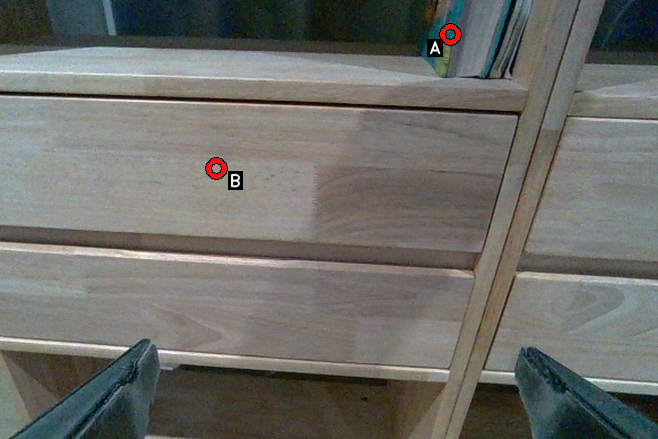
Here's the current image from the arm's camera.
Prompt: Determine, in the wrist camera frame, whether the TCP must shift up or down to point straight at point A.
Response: Go up.

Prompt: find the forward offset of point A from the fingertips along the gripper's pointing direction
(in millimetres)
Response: 350 mm forward.

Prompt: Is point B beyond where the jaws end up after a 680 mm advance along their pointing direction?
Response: no

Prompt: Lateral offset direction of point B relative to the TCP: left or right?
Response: From what I can see, left.

